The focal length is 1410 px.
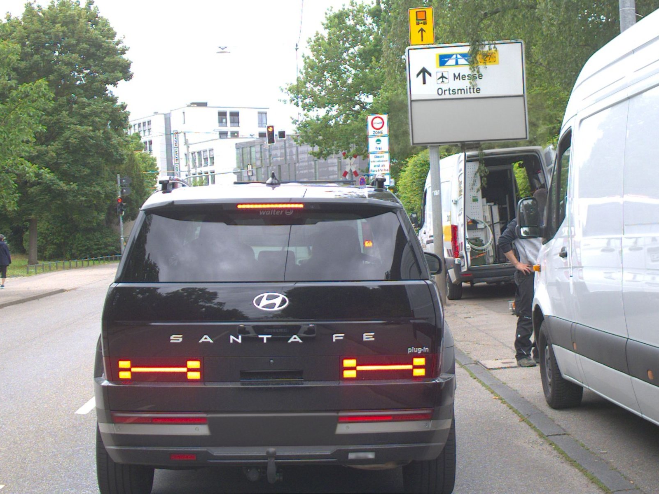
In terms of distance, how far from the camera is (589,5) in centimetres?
2075

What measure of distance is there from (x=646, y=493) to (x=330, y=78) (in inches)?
2210

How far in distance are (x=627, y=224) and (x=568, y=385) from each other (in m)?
2.80

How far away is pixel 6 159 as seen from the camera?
122 feet

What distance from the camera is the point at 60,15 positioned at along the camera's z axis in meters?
60.5

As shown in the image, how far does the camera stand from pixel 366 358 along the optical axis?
6.63 m

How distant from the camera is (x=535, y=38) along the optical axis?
27.0 metres

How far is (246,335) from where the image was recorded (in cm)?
668

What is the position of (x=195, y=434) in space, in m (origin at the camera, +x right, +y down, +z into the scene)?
(-0.63, 0.88, 6.64)

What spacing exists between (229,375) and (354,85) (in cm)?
5859

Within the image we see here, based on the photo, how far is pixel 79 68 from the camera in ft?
194

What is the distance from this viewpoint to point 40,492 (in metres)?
7.93

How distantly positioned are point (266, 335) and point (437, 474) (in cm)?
131

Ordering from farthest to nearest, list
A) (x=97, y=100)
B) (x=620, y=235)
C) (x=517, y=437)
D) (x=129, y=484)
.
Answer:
(x=97, y=100), (x=517, y=437), (x=620, y=235), (x=129, y=484)

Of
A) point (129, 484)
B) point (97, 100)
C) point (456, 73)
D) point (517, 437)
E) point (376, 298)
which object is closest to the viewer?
point (376, 298)

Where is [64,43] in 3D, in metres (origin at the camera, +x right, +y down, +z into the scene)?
(-11.27, -8.61, 59.87)

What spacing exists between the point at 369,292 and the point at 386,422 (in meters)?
0.63

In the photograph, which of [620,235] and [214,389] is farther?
[620,235]

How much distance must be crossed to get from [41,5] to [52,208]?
29.2ft

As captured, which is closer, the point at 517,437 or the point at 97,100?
the point at 517,437

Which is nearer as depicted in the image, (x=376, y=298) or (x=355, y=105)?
(x=376, y=298)

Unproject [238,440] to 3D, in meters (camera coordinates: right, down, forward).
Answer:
(-0.44, 0.92, 6.78)

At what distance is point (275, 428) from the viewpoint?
669cm
